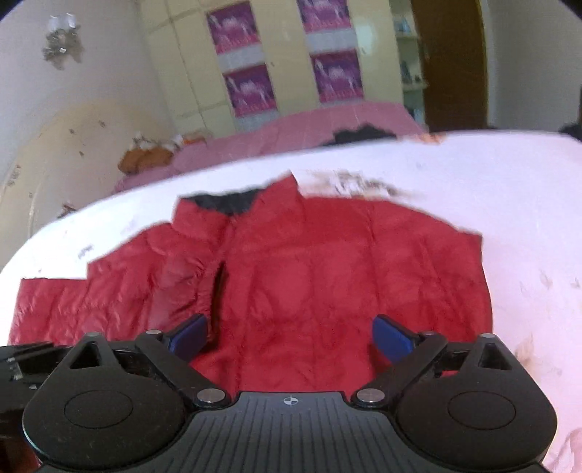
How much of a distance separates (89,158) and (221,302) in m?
1.58

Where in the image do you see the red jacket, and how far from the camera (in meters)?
[327,277], 0.249 meters

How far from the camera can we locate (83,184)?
116.7cm

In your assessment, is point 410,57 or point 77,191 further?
point 410,57

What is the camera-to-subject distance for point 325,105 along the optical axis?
2005 mm

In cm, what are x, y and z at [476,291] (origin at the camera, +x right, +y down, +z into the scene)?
(15.6, 3.3, 18.8)

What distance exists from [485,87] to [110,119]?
3403 millimetres

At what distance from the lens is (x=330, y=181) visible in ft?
1.33

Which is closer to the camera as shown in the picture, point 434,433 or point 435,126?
point 434,433

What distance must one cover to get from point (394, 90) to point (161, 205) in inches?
85.37

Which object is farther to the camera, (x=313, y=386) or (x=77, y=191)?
(x=77, y=191)

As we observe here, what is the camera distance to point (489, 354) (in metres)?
0.07

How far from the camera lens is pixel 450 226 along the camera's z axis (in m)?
0.26

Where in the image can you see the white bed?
(526, 204)

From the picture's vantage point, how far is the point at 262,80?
1.89 metres

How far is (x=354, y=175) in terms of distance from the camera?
0.40 metres

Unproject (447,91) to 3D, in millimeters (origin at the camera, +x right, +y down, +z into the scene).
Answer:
(1569, -1615, 2028)

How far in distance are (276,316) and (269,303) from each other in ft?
0.06

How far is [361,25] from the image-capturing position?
1506 mm
